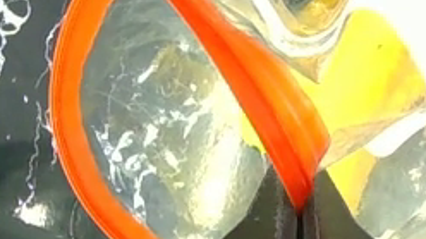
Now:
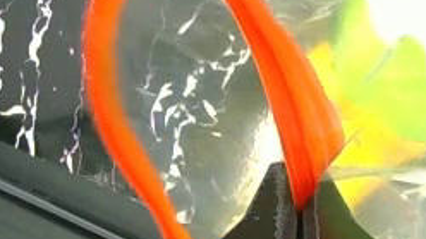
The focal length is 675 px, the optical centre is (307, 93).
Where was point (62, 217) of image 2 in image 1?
out of view
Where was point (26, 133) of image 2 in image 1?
out of view
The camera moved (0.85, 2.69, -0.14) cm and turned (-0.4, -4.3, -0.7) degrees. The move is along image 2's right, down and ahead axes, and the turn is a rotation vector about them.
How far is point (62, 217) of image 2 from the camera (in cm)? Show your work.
Match in image 1: out of view, so can't triangulate
Estimated depth ≈ 47.6 cm
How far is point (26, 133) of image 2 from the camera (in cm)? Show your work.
Match in image 1: out of view, so can't triangulate
Estimated depth ≈ 47.7 cm
